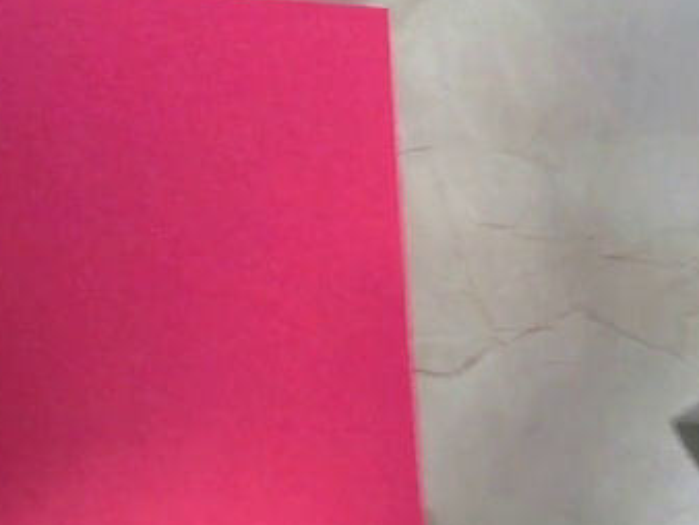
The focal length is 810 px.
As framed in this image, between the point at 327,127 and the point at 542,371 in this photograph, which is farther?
the point at 542,371

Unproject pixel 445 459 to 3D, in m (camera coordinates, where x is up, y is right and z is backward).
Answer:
(-0.045, 0.021, -0.182)

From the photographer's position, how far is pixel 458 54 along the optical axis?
0.177 metres

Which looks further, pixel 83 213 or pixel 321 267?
pixel 321 267

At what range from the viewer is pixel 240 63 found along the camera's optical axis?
0.137m

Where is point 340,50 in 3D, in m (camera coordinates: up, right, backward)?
(0.038, -0.002, -0.152)

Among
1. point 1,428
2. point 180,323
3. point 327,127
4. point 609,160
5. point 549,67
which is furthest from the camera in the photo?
point 609,160

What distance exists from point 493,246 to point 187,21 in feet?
0.296

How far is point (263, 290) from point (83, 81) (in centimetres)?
4.6

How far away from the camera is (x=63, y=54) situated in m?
0.115

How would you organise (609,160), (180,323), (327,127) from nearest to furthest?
(180,323), (327,127), (609,160)

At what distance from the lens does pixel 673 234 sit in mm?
250

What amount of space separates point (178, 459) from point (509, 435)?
9.7 centimetres

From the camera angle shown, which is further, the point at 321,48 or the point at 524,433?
the point at 524,433

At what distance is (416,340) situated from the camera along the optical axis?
173mm

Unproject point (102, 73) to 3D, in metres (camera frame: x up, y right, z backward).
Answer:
(0.028, -0.037, -0.120)

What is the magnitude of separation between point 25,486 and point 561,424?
145mm

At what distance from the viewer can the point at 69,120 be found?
0.382 feet

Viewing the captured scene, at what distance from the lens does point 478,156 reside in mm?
184

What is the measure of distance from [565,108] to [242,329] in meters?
0.108

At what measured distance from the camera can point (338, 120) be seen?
153 mm

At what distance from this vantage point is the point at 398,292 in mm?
167

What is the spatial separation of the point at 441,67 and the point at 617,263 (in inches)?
3.41
